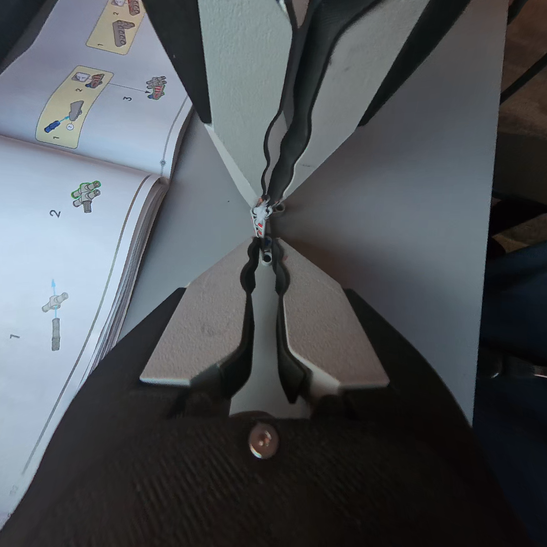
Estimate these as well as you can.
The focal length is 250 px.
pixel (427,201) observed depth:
18.9 cm.
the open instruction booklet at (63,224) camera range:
13.5 cm.
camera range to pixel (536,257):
21.7 cm.
